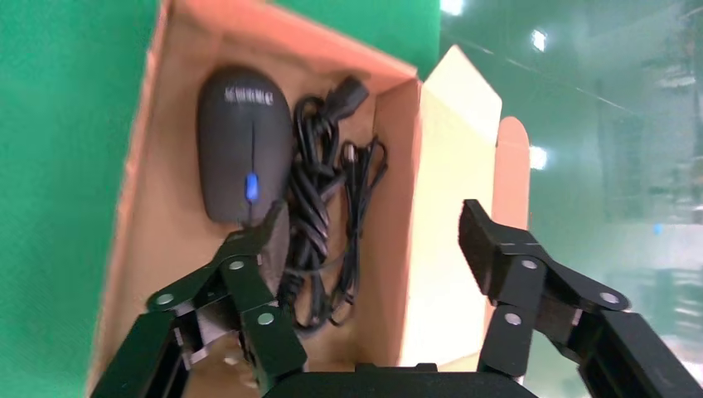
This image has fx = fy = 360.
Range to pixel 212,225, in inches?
9
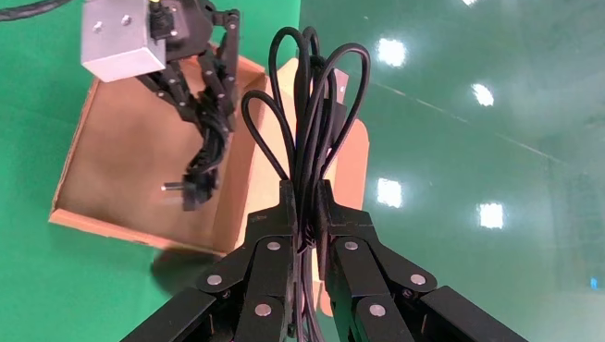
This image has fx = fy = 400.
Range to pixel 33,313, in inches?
14
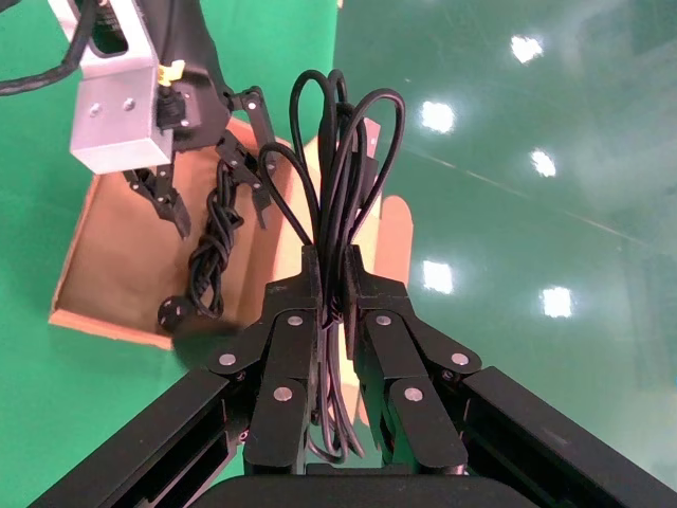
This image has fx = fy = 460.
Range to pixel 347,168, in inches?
6
